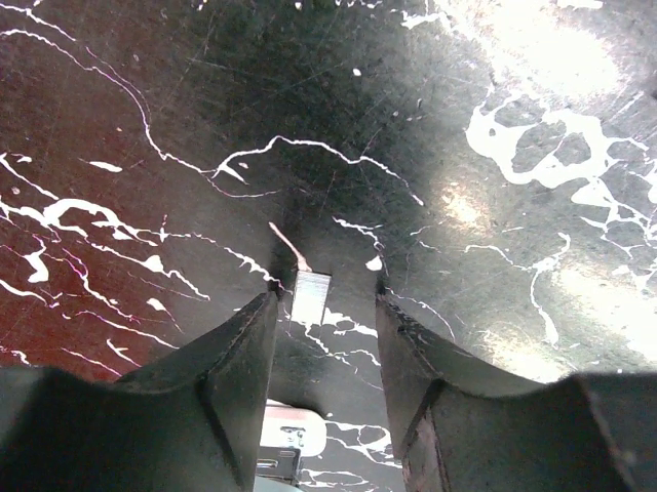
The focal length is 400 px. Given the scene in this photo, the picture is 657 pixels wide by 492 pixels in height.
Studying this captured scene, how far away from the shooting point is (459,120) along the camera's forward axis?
112mm

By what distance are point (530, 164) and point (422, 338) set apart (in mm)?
63

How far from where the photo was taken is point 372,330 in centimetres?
16.0

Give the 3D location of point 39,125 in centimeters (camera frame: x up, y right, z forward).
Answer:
(3.9, -9.1, 12.4)

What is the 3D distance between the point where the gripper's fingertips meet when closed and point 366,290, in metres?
0.016

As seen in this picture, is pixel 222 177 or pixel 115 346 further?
pixel 115 346

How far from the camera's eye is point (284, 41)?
0.105 metres

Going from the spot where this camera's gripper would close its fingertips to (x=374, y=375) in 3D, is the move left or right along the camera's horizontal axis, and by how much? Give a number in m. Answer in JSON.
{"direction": "right", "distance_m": 0.021}

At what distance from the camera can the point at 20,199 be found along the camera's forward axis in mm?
140

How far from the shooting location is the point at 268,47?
106mm

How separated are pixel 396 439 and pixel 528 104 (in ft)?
0.321

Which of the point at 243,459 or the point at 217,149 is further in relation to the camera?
the point at 217,149

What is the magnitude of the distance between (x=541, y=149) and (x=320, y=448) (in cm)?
16.5

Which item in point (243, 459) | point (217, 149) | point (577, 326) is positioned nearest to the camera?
point (243, 459)

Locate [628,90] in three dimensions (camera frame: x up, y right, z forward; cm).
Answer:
(4.2, 7.9, 10.4)

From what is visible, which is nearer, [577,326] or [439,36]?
[439,36]

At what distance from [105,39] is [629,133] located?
0.148m

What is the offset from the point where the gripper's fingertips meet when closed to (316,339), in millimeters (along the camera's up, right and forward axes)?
(-18, -4, 17)

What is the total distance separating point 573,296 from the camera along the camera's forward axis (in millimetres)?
143

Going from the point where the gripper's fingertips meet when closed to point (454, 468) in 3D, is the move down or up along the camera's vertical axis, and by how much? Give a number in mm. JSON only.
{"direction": "down", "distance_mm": 17}

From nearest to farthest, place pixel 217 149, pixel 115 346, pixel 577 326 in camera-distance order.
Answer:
1. pixel 217 149
2. pixel 577 326
3. pixel 115 346

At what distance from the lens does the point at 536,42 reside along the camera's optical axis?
0.329ft

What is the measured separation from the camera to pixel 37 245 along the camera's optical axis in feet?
0.496

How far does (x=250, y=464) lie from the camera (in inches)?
4.20

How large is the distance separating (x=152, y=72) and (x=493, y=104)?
9.6cm

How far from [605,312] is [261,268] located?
0.127 meters

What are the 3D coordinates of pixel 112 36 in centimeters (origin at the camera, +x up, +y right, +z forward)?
(5.8, -5.9, 10.8)
